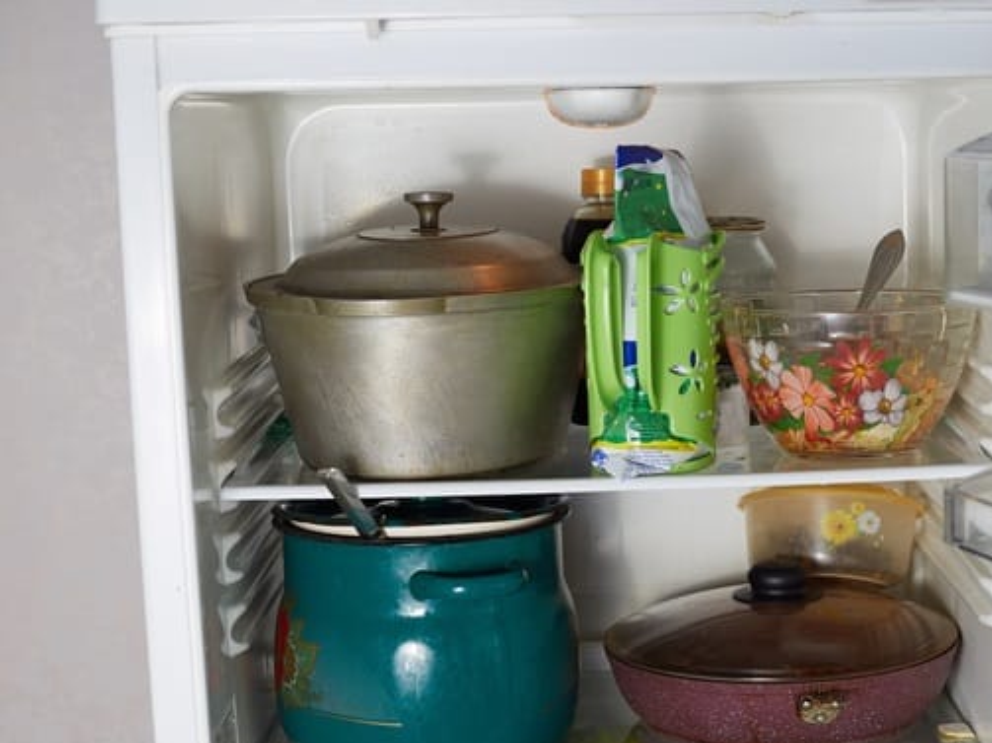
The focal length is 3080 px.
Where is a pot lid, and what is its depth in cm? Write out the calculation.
Position in the image: (781, 633)
Edge pixels: (604, 637), (955, 625)
Span in pixels = √((955 − 604)² + (637 − 625)²) = 351 px
True span ≈ 24.8 cm
Distance from the camera = focal length × true span ÷ span in pixels = 3080 × 24.8 ÷ 351 = 217.6 cm
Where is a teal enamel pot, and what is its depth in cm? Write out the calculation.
Position in the image: (425, 639)
Edge pixels: (275, 655), (570, 619)
Span in pixels = √((570 − 275)² + (655 − 619)²) = 297 px
True span ≈ 20.3 cm
Distance from the camera = focal length × true span ÷ span in pixels = 3080 × 20.3 ÷ 297 = 210.5 cm
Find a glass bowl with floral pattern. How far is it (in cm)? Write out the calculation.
Position in the image: (849, 365)
Edge pixels: (734, 365), (963, 365)
Span in pixels = 963 − 734 = 229 px
True span ≈ 15.4 cm
Distance from the camera = focal length × true span ÷ span in pixels = 3080 × 15.4 ÷ 229 = 207.1 cm
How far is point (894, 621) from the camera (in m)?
2.196
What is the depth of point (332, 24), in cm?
193.1
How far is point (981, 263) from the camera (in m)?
1.817
